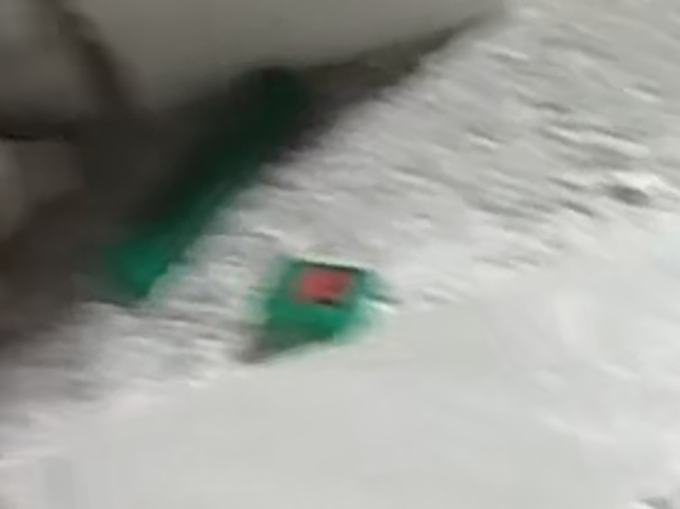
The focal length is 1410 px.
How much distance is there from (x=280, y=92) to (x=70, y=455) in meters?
0.162

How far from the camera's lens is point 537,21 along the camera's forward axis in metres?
0.544

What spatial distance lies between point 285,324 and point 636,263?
120 mm

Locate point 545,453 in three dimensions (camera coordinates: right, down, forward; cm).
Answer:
(6.3, 6.1, 43.0)

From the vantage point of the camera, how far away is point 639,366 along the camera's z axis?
1.443 ft

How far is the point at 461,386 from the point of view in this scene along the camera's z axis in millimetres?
452

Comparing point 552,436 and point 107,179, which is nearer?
point 552,436

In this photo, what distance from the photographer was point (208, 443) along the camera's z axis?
0.462m

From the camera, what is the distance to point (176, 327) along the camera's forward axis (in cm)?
50.0

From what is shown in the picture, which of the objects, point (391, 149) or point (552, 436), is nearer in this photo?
point (552, 436)

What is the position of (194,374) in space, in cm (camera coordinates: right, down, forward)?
(-4.7, 3.9, 48.7)

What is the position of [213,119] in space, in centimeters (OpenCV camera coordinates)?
(-4.7, -5.2, 55.0)

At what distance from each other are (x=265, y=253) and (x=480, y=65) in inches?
4.33

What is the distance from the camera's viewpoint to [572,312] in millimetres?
460

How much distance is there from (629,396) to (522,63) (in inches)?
6.11

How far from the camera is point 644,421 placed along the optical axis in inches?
16.86

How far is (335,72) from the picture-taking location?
548 millimetres

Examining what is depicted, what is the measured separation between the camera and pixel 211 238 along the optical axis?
0.519 m

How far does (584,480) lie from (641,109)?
15.6 centimetres

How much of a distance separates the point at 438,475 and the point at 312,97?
0.178 metres
